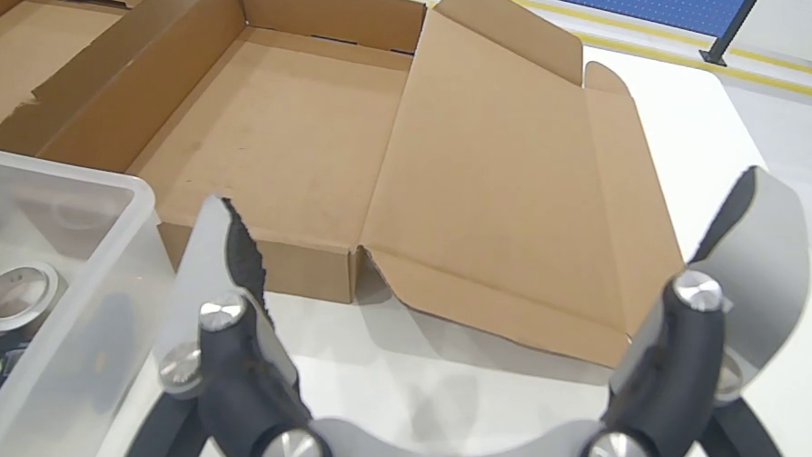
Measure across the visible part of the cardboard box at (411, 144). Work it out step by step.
True size ~ 52.7 cm
Edge pixels: (67, 67), (662, 200)
Size in the image = sqrt((662 - 67)**2 + (200 - 67)**2) = 610 px
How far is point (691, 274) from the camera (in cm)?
8.1
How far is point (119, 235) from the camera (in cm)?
20.3
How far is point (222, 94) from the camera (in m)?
0.416
